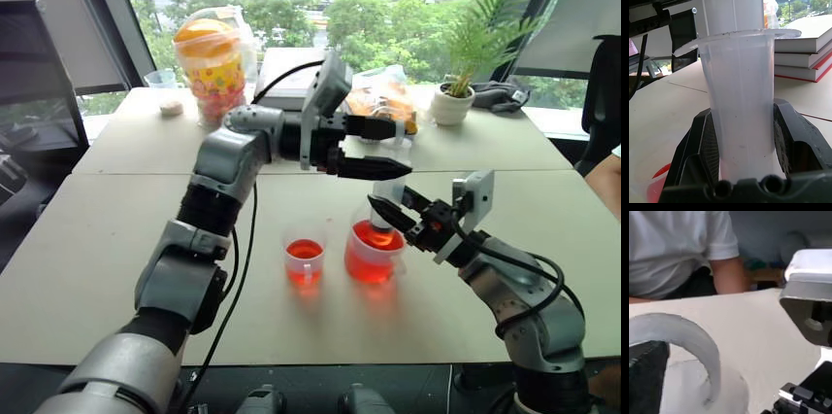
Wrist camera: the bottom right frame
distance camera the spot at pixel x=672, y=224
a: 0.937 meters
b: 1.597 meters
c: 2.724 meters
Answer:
a
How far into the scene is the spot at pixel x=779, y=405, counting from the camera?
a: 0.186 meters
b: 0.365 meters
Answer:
a
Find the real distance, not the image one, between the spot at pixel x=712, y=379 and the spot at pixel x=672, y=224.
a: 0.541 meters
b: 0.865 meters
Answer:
b
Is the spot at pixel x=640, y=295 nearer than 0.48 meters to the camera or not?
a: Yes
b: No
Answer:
b
